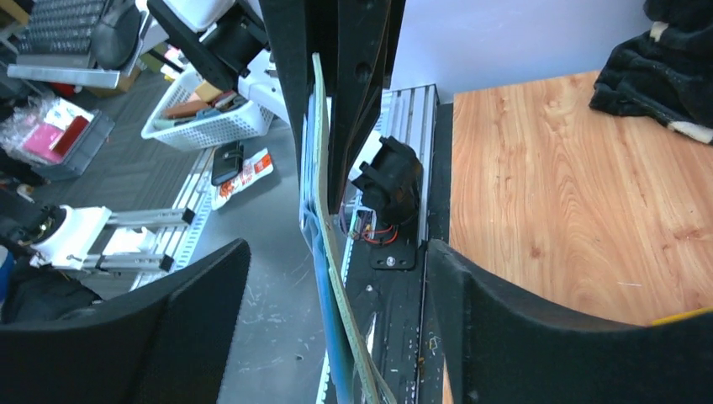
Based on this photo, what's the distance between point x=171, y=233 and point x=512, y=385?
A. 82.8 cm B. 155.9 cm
A.
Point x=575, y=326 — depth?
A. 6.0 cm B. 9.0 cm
A.
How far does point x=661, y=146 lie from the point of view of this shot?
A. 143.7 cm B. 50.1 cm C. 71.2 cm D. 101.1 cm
B.
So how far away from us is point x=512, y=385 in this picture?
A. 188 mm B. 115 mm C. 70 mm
C.
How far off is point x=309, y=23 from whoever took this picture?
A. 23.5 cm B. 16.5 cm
B.
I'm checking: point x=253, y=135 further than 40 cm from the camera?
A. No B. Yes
B.
